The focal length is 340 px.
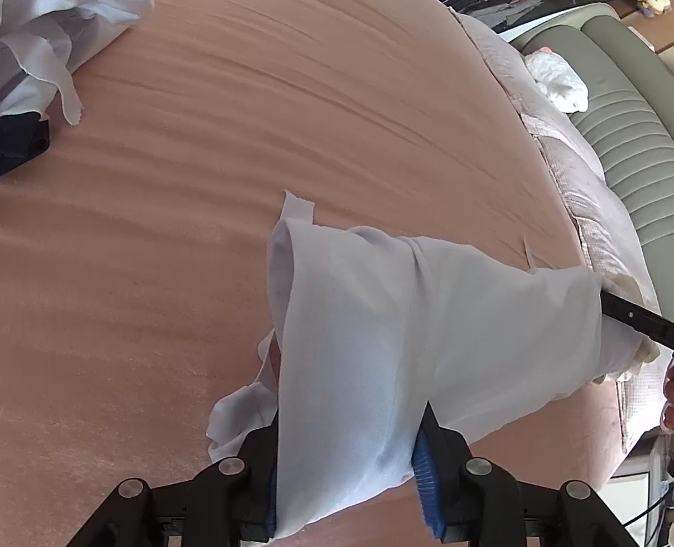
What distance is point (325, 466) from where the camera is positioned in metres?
0.080

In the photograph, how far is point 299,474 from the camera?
78 mm

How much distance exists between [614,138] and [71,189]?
4.062 feet

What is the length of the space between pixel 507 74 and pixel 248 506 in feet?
3.381

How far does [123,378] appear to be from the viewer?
0.110 meters

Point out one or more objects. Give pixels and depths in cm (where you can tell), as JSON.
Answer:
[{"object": "pale lavender-white garment", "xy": [413, 332], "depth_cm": 10.6}, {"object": "grey-green headboard", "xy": [653, 153]}, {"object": "pink bed", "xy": [134, 265], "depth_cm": 13.1}]

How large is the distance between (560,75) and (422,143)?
0.973 m

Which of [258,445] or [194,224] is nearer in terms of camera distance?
[258,445]

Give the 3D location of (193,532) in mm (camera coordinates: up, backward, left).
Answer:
(-51, -50, 30)

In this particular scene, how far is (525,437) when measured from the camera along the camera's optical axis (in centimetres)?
23.0

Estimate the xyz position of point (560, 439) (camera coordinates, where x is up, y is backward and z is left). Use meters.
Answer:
(-0.162, -0.264, -0.227)

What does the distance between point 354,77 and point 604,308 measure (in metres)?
0.310

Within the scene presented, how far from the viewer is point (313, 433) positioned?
0.083 m

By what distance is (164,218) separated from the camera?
14.7cm

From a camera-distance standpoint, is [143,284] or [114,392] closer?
[114,392]

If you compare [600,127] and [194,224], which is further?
[600,127]

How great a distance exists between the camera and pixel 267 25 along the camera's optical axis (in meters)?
0.266

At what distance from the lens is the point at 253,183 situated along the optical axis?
18.4cm
